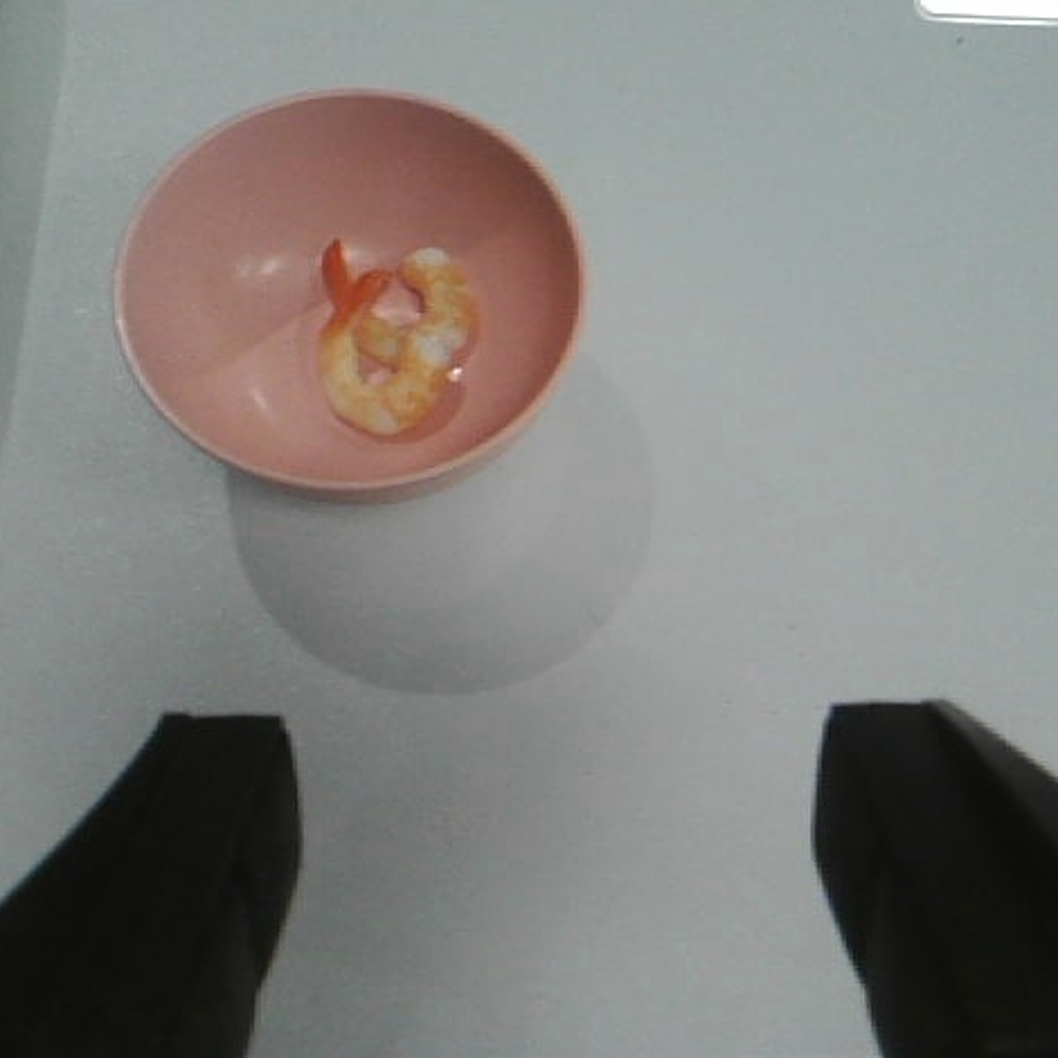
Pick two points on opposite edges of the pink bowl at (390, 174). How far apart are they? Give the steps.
Real size ≈ 12.7 cm
Opposite edges: (259, 472), (442, 106)
Size in pixels = √((442 - 259)² + (472 - 106)²) = 409 px
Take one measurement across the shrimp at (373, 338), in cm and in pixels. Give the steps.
Real size ≈ 4.7 cm
Opposite edges: (323, 337), (467, 341)
Size in pixels = √((467 - 323)² + (341 - 337)²) = 144 px
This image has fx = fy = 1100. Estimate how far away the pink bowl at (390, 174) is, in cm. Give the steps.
Distance = focal length × real size / size in pixels = 1100 × 12.7 / 409 = 34.2 cm
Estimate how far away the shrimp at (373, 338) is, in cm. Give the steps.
Distance = focal length × real size / size in pixels = 1100 × 4.7 / 144 = 35.9 cm
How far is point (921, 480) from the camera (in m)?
0.368
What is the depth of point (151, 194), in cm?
32.4
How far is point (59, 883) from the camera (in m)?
0.085
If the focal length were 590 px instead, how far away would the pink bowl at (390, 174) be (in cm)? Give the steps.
Distance = focal length × real size / size in pixels = 590 × 12.7 / 409 = 18.3 cm
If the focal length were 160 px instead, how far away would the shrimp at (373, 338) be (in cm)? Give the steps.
Distance = focal length × real size / size in pixels = 160 × 4.7 / 144 = 5.2 cm
